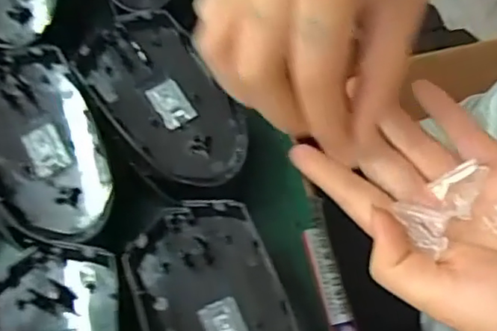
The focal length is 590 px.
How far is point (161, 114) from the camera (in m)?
0.300
